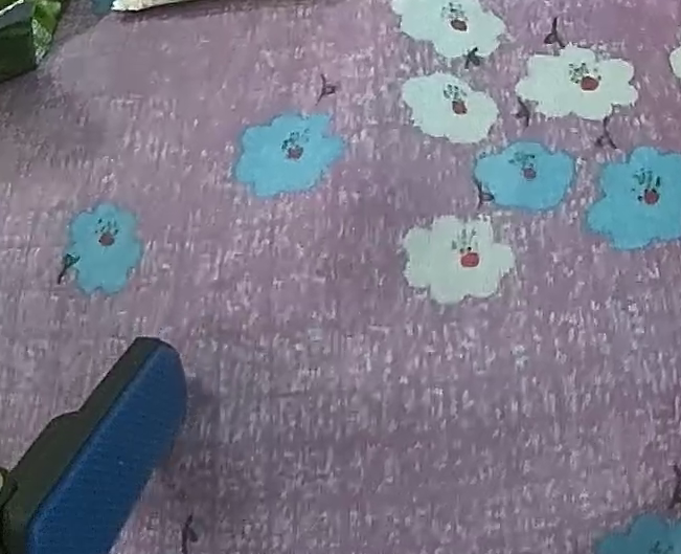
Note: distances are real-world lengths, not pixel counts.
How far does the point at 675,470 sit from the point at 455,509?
38 mm

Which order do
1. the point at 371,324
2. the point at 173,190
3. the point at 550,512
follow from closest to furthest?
the point at 550,512, the point at 371,324, the point at 173,190

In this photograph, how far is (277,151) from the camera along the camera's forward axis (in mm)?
139

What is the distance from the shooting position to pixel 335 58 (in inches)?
5.72

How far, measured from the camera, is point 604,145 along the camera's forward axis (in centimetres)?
12.4

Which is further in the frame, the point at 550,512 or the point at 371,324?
the point at 371,324

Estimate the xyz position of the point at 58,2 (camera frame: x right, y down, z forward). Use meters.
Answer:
(-0.089, -0.077, 0.169)

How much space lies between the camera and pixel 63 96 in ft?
0.52

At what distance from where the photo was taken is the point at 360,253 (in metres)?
0.13

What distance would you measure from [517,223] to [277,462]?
64mm

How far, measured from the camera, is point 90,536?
79 mm

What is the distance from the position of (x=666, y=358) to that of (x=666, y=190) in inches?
1.42

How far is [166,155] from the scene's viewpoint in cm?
14.4

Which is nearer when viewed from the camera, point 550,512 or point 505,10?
point 550,512

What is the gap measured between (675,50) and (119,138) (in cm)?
13.5

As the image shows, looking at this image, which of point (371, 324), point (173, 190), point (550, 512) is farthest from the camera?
point (173, 190)

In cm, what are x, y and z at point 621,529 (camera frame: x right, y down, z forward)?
(4.5, 4.5, 9.6)

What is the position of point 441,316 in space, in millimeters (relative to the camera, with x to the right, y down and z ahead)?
(18, 7, 118)

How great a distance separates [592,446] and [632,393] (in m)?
0.01

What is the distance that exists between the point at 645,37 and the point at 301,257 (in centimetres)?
9.5

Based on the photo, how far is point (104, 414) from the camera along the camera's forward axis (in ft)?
0.29

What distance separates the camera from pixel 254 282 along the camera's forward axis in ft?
0.42

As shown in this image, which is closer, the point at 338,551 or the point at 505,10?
the point at 338,551
